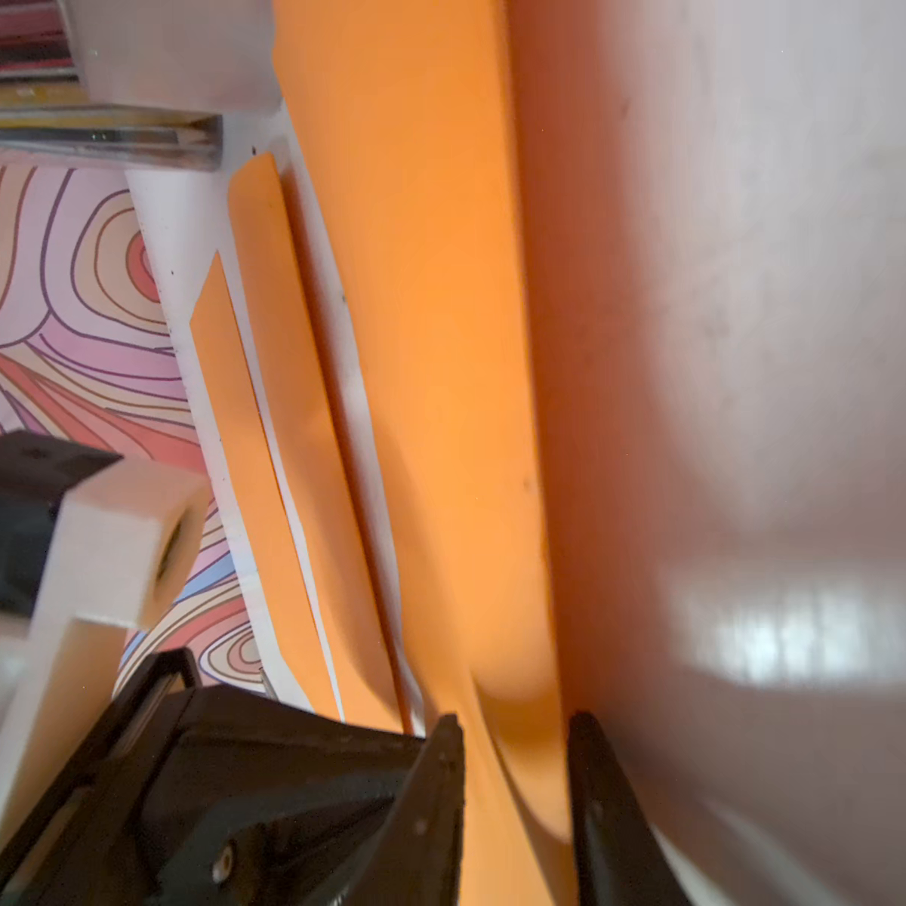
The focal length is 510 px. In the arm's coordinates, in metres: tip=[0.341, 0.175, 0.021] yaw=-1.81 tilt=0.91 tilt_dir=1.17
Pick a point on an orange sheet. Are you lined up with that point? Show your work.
Orange sheet: at (393, 70)
Going straight down, the gripper lands at: (554, 721)
Gap right in the image ≈ -0.023 m
Gap up in the image ≈ 0.103 m
Image right, in the arm's axes = (cos(yaw), sin(yaw)) = (cos(-1.81), sin(-1.81)) = (-0.237, -0.972)
Image up, in the arm's axes = (-sin(yaw), cos(yaw)) = (0.972, -0.237)
Move = gap right * image right + gap up * image up = -0.023 * (-0.237, -0.972) + 0.103 * (0.972, -0.237) = (0.106, -0.002) m
Goal = tip + move = (0.341, 0.175) + (0.106, -0.002) = (0.447, 0.173) m
Distance to move = sqrt(0.106^2 + (-0.002)^2) = 0.106 m
Lined up (within 0.02 m)? 0.106 >= 0.02, so no
